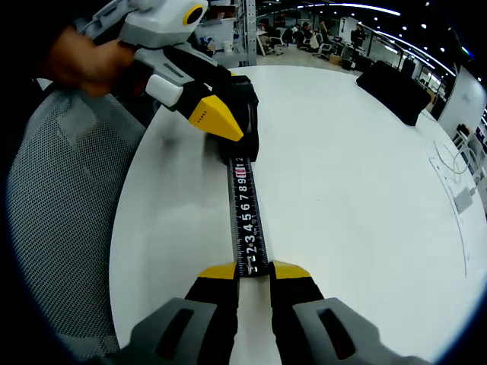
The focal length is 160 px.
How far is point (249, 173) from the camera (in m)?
0.162
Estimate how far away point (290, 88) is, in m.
0.298
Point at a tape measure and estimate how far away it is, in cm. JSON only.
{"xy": [249, 243], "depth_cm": 12.0}
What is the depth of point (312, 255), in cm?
12.5
